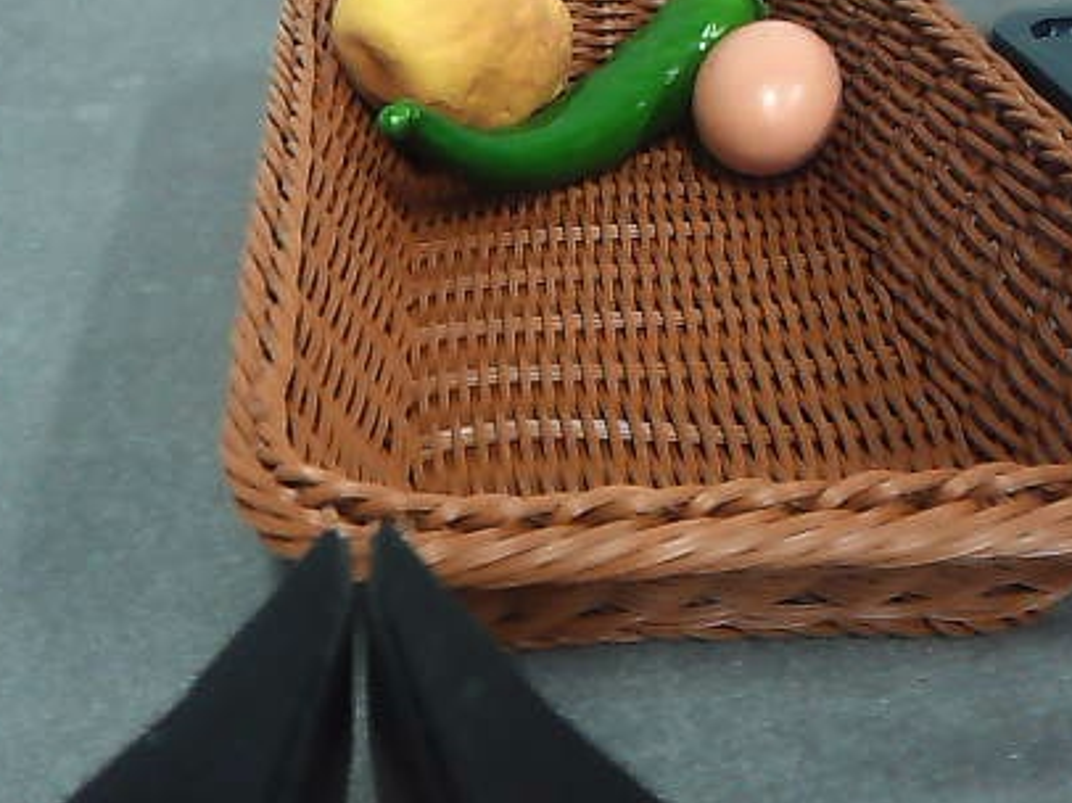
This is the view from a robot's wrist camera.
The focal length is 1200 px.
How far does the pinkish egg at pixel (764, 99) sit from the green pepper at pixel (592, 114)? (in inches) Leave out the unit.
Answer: 2.0
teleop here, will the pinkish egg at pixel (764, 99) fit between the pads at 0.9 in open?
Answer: no
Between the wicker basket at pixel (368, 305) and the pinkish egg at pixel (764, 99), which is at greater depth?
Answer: pinkish egg
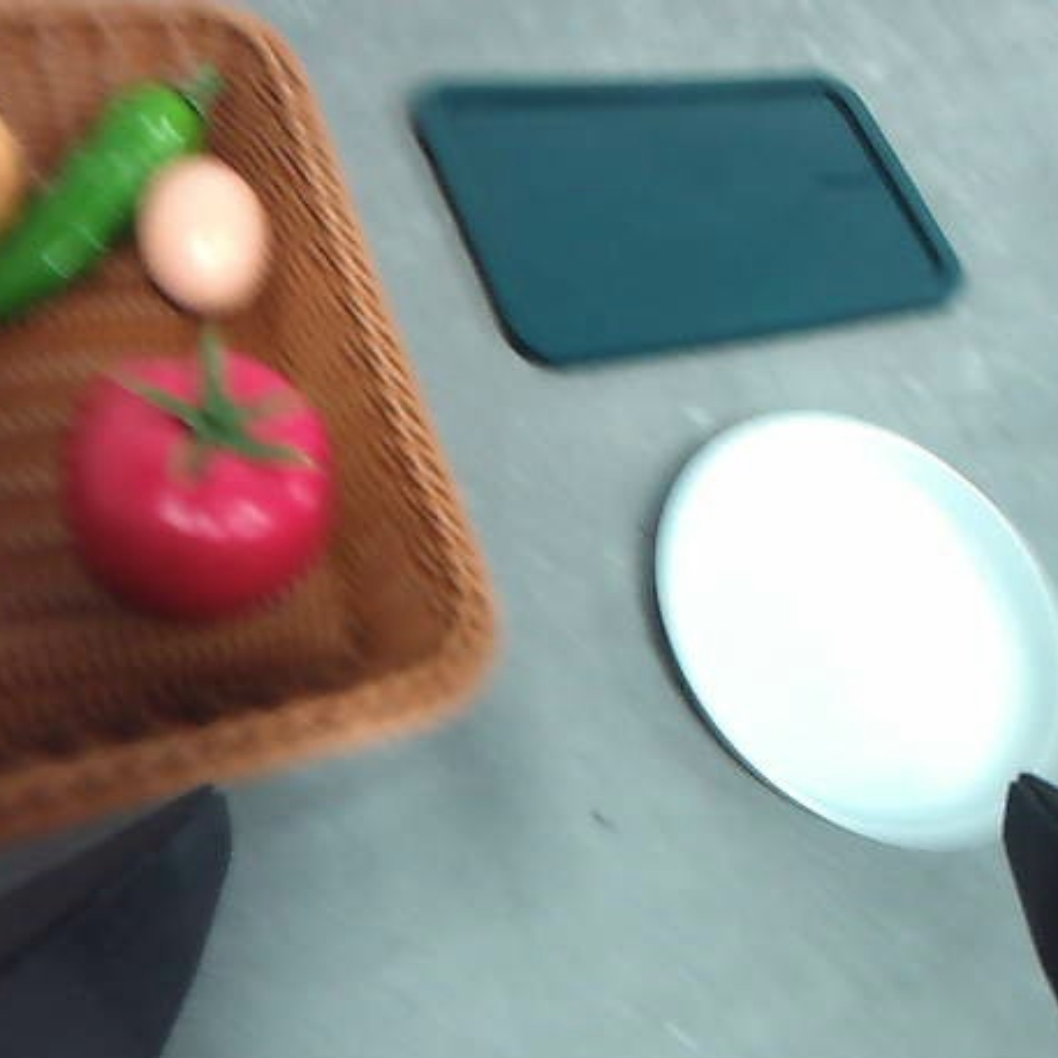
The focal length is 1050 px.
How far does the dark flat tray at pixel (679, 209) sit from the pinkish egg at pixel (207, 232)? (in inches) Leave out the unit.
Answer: 9.5
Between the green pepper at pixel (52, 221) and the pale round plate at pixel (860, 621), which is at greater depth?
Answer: pale round plate
